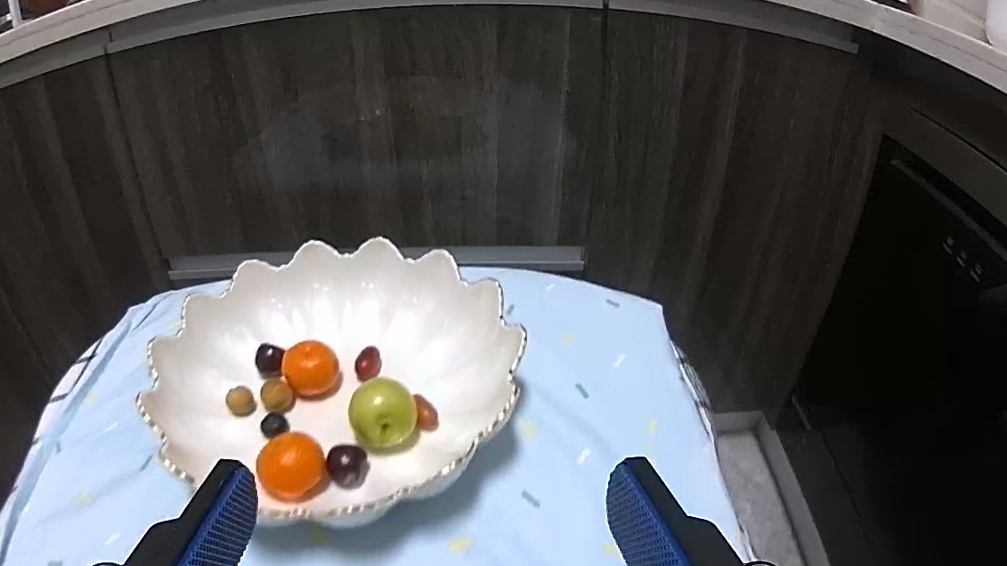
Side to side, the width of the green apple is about 46 mm.
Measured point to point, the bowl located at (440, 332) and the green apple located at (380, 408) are 114 mm apart.
